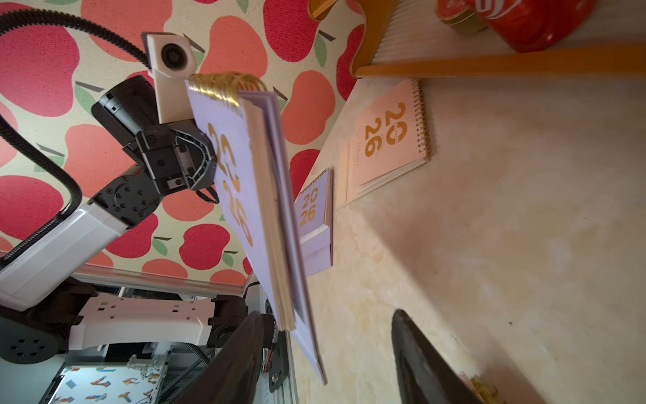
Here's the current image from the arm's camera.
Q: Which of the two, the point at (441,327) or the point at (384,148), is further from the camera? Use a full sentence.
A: Looking at the point at (441,327) and the point at (384,148), the one further back is the point at (384,148).
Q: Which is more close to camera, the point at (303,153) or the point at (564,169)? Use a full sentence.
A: Looking at the point at (303,153) and the point at (564,169), what sits nearer the lens is the point at (564,169).
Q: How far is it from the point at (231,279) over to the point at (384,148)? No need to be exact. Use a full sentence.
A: As the crow flies, the point at (231,279) to the point at (384,148) is 738 mm.
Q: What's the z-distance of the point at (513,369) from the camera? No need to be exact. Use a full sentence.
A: Along the camera's viewing axis, the point at (513,369) is 172 mm out.
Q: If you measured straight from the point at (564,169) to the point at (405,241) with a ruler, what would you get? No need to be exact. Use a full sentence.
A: A string stretched from the point at (564,169) to the point at (405,241) would measure 161 mm.
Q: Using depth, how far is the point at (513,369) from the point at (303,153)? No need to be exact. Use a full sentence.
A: The point at (513,369) and the point at (303,153) sit about 597 mm from each other.
